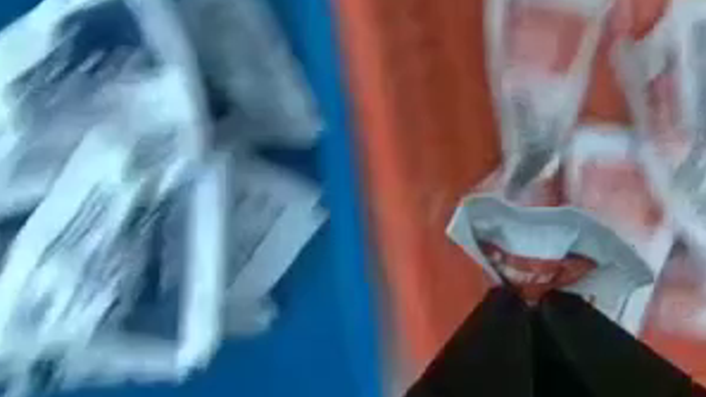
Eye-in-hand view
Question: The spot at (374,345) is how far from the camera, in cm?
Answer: That's 14.0 centimetres.

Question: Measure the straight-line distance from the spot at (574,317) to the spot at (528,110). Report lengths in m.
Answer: They're about 0.093 metres apart.

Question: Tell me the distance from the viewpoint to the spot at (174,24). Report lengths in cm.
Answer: Looks like 15.2 centimetres.

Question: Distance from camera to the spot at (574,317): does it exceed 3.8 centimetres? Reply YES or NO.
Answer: YES

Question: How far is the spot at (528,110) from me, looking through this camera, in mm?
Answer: About 174 millimetres from the camera.

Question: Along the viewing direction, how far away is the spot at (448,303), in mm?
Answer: That's 152 millimetres.

